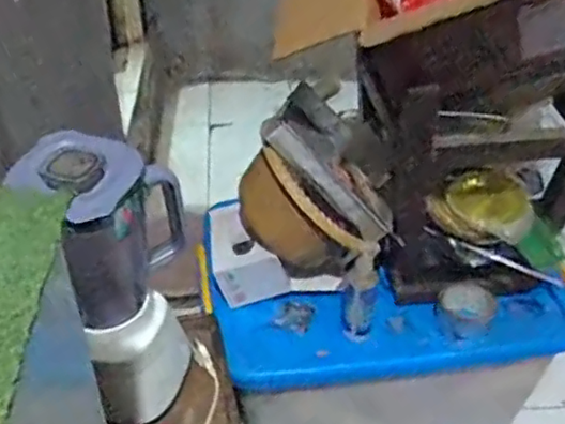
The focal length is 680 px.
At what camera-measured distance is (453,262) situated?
114.7cm

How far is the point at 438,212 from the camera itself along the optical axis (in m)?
1.10

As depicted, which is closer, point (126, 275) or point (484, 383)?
point (126, 275)

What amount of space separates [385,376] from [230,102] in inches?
64.56

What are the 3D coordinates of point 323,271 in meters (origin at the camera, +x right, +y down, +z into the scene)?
(0.072, 0.105, 1.194)

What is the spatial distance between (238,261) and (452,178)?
38.3 centimetres

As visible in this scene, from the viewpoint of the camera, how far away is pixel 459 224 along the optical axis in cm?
109.3

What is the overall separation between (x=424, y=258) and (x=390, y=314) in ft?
0.36

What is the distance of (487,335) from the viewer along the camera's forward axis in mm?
1140

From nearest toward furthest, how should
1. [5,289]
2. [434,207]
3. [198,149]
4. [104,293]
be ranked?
[5,289], [104,293], [434,207], [198,149]

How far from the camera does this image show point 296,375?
1065 millimetres

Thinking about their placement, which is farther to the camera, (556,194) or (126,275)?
(556,194)

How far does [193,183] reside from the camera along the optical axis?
2.15 m

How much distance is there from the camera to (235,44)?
2.67 m

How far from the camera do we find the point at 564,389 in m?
1.51

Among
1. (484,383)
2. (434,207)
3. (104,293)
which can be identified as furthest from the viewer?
(484,383)

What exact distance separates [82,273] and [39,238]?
414mm

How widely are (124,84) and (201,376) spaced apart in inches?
56.89

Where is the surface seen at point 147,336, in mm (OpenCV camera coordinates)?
(-176, 162, 870)

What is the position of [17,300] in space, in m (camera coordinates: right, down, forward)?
(-0.144, 0.048, 0.363)

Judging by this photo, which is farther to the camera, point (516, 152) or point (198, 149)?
point (198, 149)

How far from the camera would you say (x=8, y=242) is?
15.61 inches

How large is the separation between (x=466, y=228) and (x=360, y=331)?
23.7 centimetres
